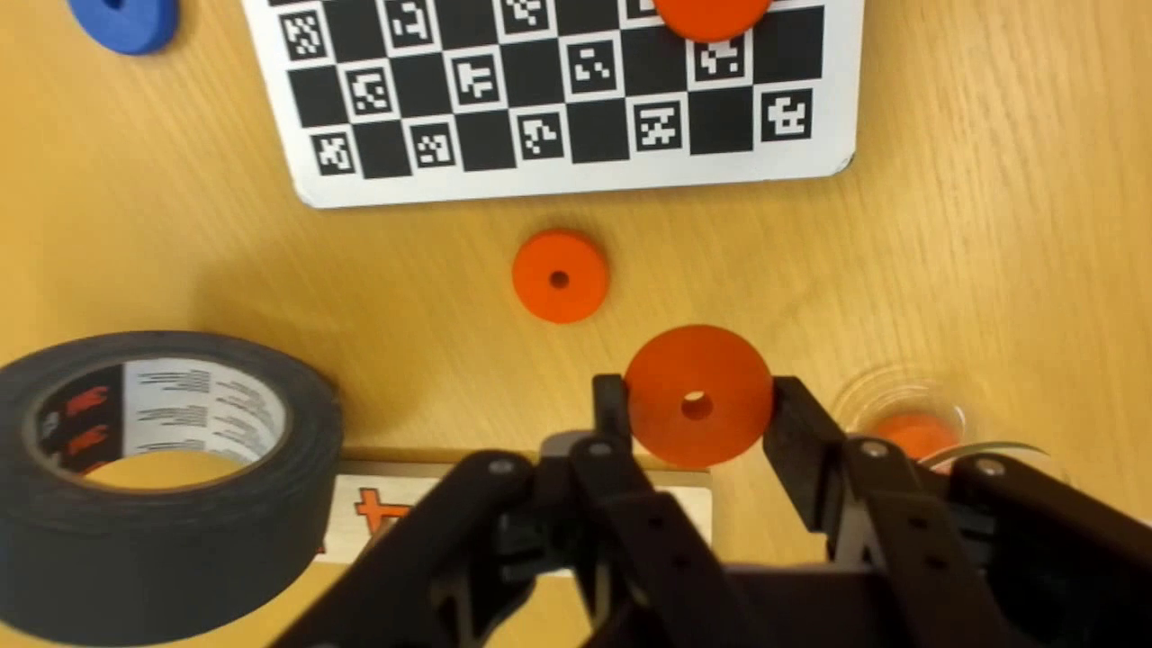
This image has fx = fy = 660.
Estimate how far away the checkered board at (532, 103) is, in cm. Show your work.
Actual size ≈ 20.2 cm
Endpoints: (272, 103), (857, 103)
Size in the image = 857 - 272 = 585 px
Depth = focal length · actual size / size in the image = 660 · 20.2 / 585 = 22.8 cm
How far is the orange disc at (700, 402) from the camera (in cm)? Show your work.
Actual size ≈ 3.5 cm
Endpoints: (691, 325), (709, 466)
Size in the image = √((709 - 691)² + (466 - 325)²) = 142 px
Depth = focal length · actual size / size in the image = 660 · 3.5 / 142 = 16.3 cm
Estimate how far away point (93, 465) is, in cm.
26.6
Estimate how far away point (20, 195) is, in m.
0.28
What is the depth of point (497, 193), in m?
0.24
